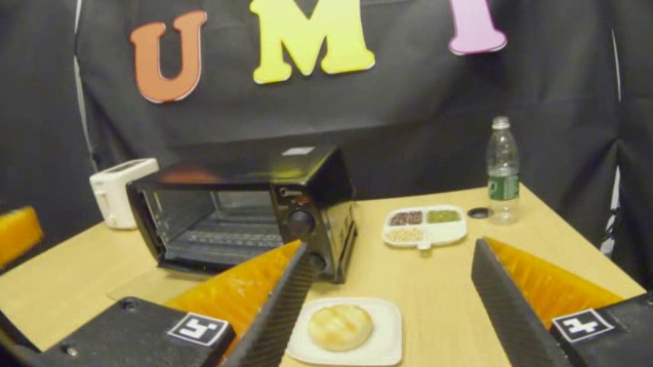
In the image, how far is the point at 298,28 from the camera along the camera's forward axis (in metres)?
0.82

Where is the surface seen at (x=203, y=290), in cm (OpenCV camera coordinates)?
(-4.8, 4.8, 11.4)

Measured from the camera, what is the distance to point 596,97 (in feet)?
2.27

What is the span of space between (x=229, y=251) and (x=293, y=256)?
1.453ft

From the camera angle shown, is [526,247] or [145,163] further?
[145,163]

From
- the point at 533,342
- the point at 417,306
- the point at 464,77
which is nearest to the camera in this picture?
the point at 533,342

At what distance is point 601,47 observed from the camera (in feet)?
2.07

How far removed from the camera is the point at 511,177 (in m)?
0.52

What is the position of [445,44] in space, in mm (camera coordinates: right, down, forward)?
(313, -415, 759)

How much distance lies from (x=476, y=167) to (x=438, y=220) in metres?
0.34

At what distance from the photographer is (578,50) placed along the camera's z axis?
0.66 m

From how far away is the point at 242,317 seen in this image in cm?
9.9

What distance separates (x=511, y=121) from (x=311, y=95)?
56.6 centimetres

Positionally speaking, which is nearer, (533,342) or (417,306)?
(533,342)

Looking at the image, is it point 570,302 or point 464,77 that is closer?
point 570,302

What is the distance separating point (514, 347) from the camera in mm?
84

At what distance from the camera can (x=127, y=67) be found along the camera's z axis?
0.93 m

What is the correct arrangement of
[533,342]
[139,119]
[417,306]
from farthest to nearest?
[139,119], [417,306], [533,342]

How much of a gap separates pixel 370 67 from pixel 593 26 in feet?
2.32

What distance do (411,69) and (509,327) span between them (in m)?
0.83

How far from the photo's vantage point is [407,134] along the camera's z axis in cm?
85.5

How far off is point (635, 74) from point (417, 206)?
29.38 inches

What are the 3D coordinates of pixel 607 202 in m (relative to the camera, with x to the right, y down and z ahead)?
(0.883, 0.129, 0.779)
